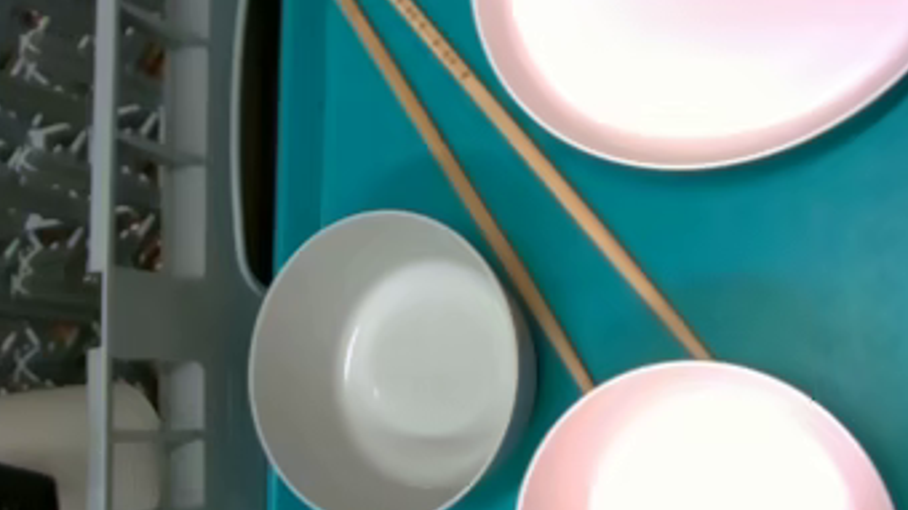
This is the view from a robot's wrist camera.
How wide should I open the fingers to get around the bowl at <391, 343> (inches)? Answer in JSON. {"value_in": 4.6}
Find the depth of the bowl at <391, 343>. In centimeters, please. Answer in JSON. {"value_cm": 37.4}
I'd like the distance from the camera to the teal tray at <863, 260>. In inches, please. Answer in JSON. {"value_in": 11.7}
